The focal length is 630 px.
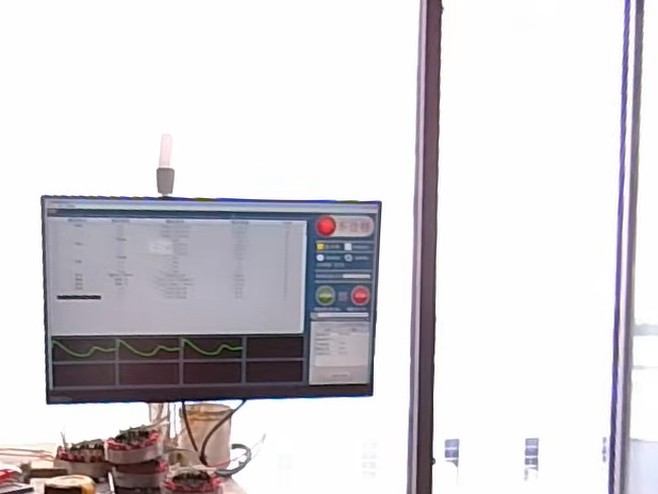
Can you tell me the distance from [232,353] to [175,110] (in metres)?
1.08

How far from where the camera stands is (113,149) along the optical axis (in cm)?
173.4

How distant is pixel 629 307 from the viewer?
5.896 ft

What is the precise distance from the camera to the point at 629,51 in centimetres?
190.1

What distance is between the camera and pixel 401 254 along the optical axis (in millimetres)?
1741

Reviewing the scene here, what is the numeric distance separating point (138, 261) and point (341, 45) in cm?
115.9

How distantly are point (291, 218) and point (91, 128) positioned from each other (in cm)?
102.0

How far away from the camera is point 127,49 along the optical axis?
68.65 inches

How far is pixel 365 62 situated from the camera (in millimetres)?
1812

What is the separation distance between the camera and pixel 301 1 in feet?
6.05

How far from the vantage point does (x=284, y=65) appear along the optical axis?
1856 millimetres

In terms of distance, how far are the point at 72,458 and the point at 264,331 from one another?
1.212ft

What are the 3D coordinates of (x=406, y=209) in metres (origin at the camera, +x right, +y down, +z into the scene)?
(0.185, -0.087, 1.723)

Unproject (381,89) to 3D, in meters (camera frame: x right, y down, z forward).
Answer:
(0.121, -0.401, 1.790)

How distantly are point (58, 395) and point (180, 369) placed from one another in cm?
17.9

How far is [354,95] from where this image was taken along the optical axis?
5.904ft

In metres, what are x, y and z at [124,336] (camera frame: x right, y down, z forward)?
(-0.291, 0.127, 0.849)
